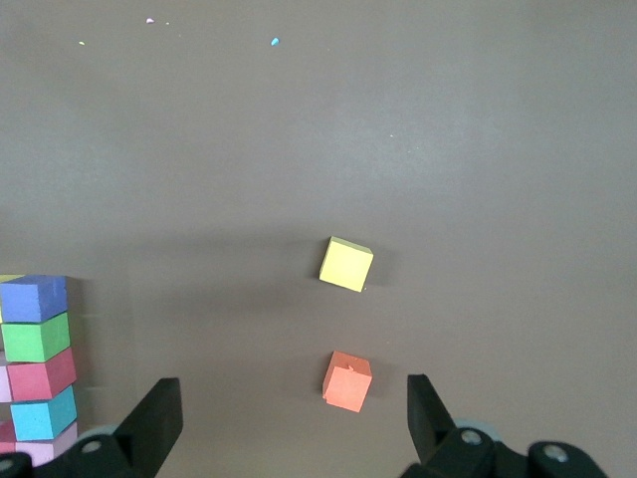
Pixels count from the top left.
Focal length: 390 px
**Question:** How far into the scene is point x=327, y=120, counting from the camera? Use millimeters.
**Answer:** 577 millimeters.

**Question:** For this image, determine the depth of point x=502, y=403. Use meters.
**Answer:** Around 0.638 meters.

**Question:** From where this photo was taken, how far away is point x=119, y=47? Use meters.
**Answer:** I'd estimate 0.568 meters.

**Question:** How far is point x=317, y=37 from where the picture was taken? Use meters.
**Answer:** 0.560 meters from the camera.

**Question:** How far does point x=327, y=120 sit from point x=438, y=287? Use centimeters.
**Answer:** Estimated: 31.0 centimeters.

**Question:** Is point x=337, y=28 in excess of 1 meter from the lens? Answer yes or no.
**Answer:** No

